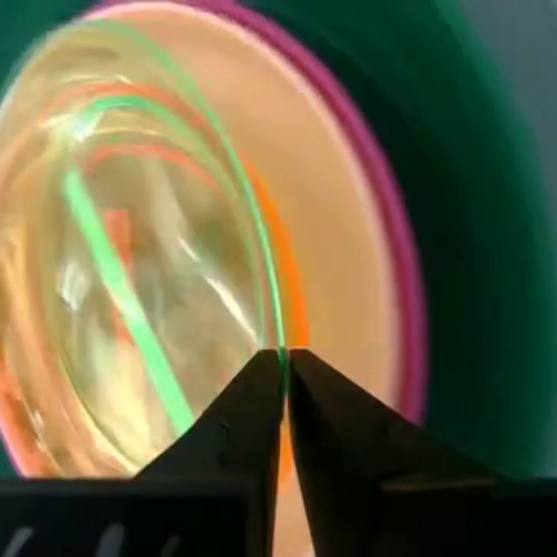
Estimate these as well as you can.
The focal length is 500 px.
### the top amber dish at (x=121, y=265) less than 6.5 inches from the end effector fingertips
Yes

